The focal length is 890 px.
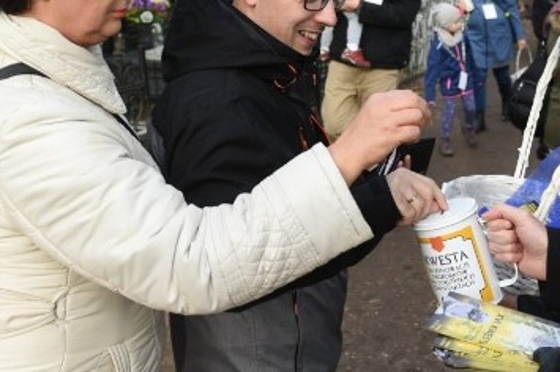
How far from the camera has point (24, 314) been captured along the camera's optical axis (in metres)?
1.82

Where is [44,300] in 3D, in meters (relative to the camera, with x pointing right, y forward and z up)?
(-0.46, 1.82, -0.22)

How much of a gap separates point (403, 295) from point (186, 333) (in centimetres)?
334

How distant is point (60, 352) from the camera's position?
185cm

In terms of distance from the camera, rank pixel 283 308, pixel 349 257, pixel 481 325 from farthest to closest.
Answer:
pixel 283 308 > pixel 349 257 > pixel 481 325

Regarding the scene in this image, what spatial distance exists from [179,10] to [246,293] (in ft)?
2.86

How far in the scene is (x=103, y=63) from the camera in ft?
6.41

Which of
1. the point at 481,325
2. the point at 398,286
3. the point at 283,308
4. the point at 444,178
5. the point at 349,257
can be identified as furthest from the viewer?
the point at 444,178

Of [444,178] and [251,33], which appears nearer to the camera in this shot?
[251,33]

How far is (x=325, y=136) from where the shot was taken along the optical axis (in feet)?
7.81

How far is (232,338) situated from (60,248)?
0.65m

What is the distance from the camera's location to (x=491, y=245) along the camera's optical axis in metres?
1.91

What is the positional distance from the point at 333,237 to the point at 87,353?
613 mm

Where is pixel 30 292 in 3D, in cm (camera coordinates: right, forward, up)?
(-49, 181, -21)

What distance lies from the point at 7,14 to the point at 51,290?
1.89 ft

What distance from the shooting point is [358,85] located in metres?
6.92

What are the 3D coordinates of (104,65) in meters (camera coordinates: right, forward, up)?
(-0.38, 1.96, 0.27)

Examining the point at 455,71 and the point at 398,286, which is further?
the point at 455,71

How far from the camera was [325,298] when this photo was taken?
2310 millimetres

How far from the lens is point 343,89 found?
7.00 m

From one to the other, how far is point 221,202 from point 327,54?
17.4 feet

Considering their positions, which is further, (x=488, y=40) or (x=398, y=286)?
(x=488, y=40)

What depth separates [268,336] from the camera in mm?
2195
